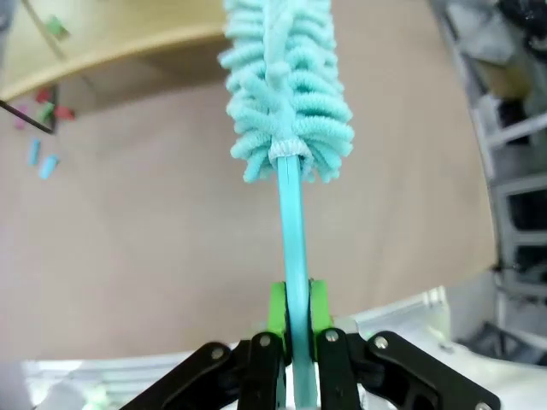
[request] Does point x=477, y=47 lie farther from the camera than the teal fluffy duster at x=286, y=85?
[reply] yep
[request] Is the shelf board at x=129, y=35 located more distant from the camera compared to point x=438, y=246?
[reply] nope
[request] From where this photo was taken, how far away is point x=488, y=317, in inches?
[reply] 61.0 in
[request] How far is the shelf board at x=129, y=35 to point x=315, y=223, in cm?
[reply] 37.8 cm
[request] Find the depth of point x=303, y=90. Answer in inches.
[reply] 5.0 in
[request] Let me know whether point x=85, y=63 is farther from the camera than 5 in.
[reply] yep
